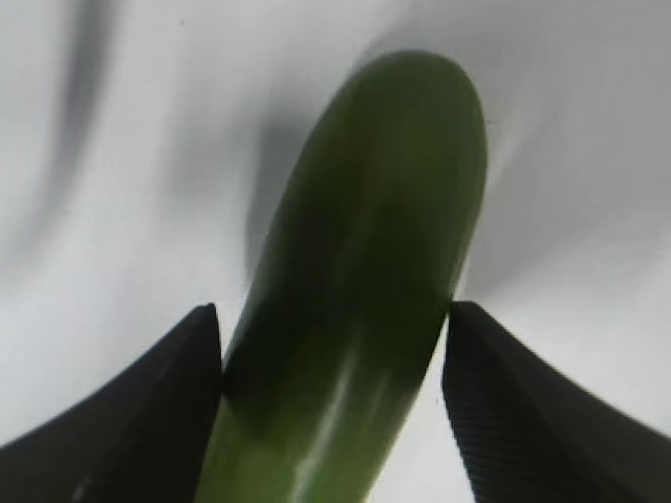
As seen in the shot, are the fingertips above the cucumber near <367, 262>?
No.
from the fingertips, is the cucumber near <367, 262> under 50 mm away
Yes.
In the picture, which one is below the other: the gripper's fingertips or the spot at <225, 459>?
The spot at <225, 459>.
